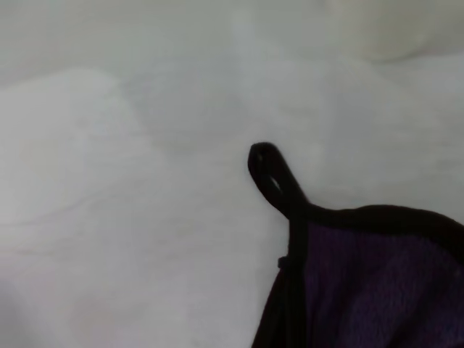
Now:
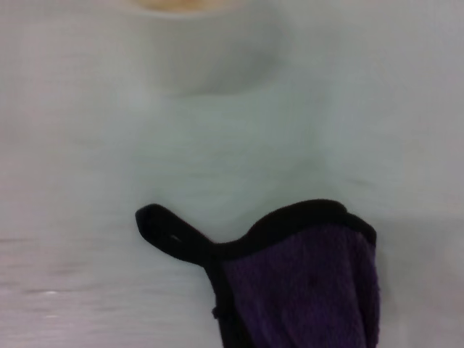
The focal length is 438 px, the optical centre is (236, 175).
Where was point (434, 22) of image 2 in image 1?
out of view
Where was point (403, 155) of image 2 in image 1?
out of view
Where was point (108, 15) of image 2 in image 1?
out of view
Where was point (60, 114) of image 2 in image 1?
[301, 80]
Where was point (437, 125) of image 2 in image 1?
out of view
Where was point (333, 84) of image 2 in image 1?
out of view
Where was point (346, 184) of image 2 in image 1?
out of view
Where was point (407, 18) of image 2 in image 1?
out of view
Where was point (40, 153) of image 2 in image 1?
[285, 119]
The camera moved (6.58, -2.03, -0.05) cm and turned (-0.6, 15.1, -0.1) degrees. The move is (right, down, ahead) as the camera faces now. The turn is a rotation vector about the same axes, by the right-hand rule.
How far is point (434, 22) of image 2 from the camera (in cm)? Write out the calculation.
Same point in image 1: out of view, so can't triangulate
Estimated depth ≈ 28.4 cm
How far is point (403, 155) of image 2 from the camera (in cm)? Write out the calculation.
Same point in image 1: out of view, so can't triangulate
Estimated depth ≈ 25.1 cm
